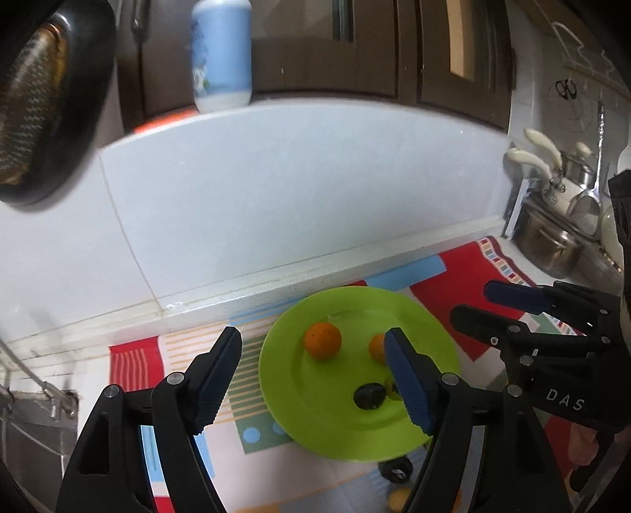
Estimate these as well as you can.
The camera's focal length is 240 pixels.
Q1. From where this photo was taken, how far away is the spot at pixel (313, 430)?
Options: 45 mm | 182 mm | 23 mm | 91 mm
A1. 182 mm

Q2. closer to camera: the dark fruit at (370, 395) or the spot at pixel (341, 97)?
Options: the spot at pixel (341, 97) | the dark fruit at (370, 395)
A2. the dark fruit at (370, 395)

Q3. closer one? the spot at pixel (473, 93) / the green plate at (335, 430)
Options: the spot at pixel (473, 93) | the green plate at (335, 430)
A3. the green plate at (335, 430)

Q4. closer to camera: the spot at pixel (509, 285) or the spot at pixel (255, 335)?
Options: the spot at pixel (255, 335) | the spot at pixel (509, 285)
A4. the spot at pixel (509, 285)

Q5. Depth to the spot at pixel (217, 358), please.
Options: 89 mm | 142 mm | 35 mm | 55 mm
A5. 89 mm

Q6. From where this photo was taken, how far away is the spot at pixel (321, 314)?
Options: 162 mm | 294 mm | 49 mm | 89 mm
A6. 294 mm

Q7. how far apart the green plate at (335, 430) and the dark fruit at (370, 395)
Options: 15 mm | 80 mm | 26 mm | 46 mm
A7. 46 mm

